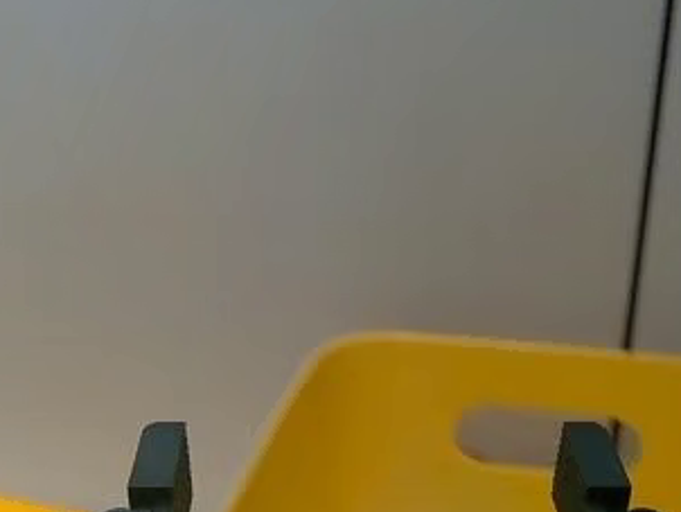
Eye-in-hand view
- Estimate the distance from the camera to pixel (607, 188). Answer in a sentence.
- The camera is 14.7 inches from pixel (607, 188).
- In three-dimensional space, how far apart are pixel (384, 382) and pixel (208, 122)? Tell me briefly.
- Roughly 5.4 inches.
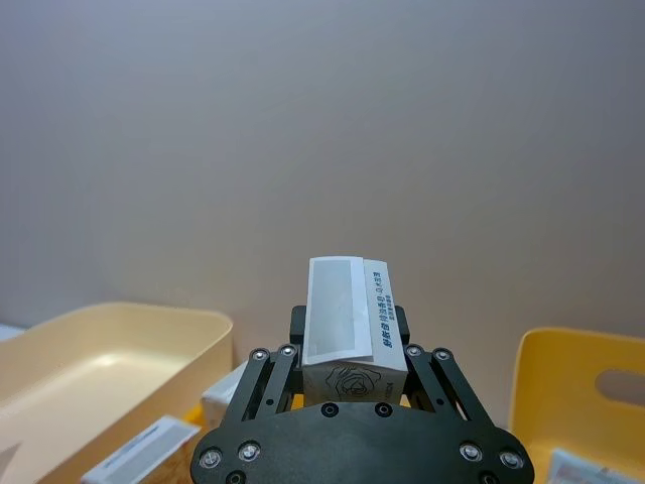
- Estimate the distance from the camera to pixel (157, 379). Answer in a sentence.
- The camera is 19.8 inches from pixel (157, 379).
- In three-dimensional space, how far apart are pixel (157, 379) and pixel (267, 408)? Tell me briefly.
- Roughly 17.4 inches.
